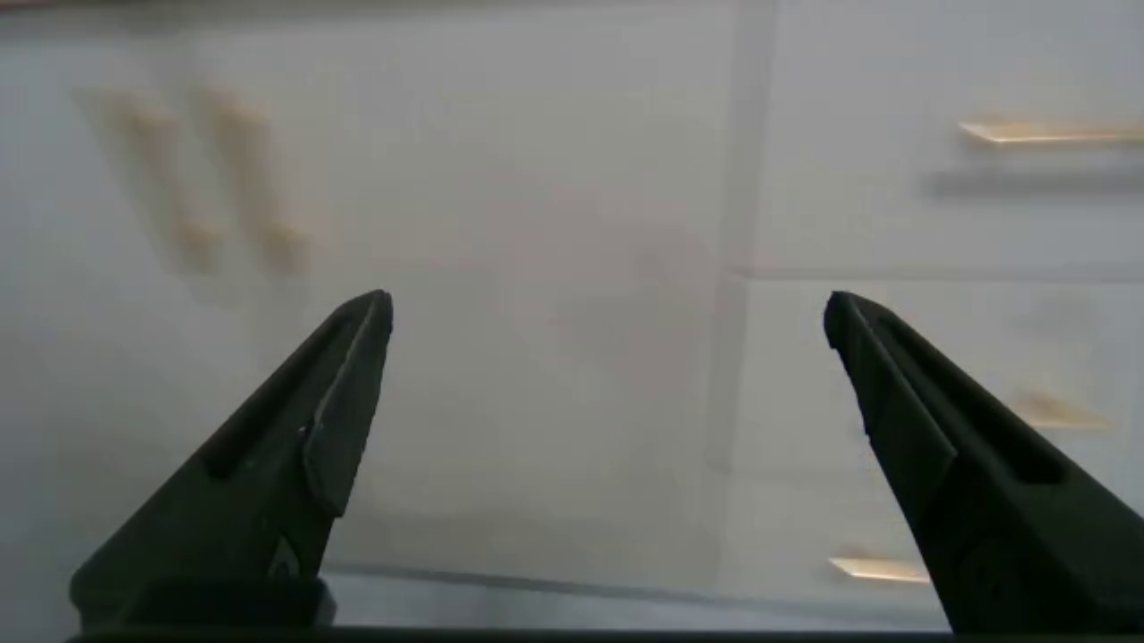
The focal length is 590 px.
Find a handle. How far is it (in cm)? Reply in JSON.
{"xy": [243, 127], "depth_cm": 41.1}
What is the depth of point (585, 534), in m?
0.66
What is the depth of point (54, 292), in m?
0.55
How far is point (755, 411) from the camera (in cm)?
50.6
